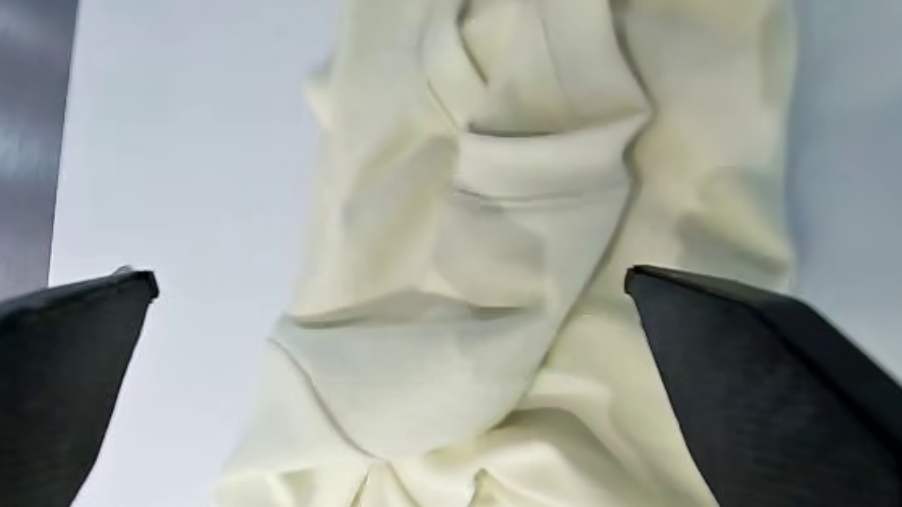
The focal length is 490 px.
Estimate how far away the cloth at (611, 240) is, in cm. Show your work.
Physical size ≈ 17.6 cm
Edge pixels: (313, 235), (788, 244)
Apparent size = √((788 - 313)² + (244 - 235)²) = 475 px
Distance from the camera = focal length × physical size / apparent size = 490 × 17.6 / 475 = 18.2 cm
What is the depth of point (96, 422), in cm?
8.1
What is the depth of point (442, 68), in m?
0.193
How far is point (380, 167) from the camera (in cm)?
20.7
